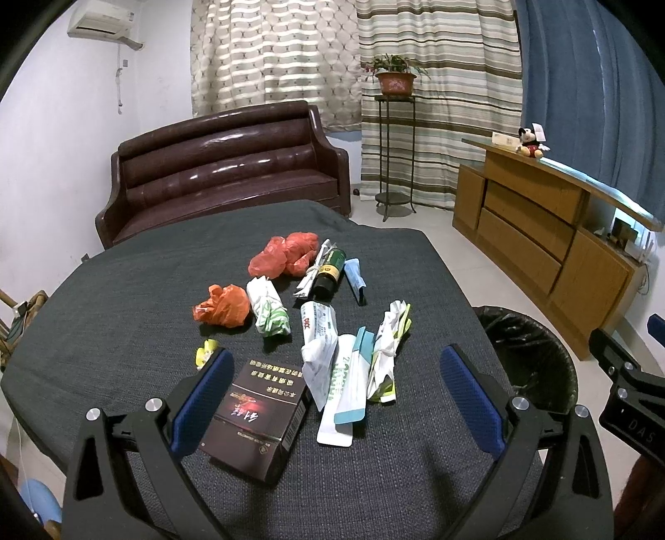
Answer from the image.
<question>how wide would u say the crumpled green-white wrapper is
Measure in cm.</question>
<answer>2.9 centimeters</answer>
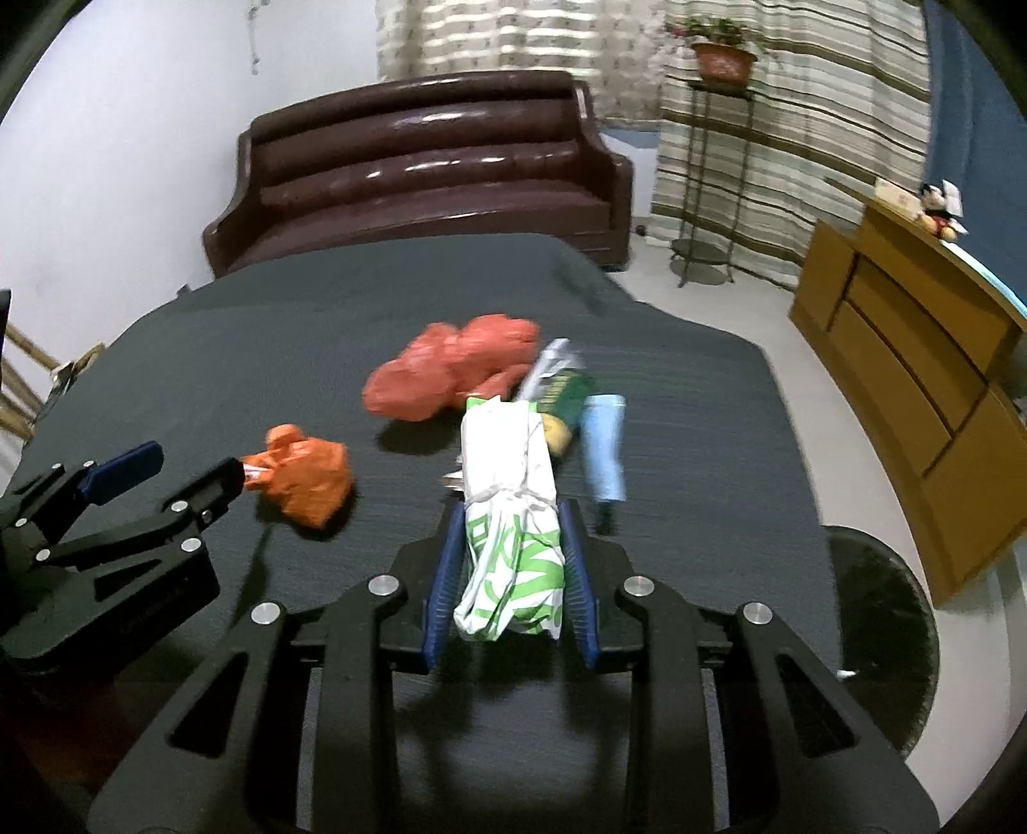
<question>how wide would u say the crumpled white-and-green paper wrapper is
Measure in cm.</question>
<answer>2.6 centimeters</answer>
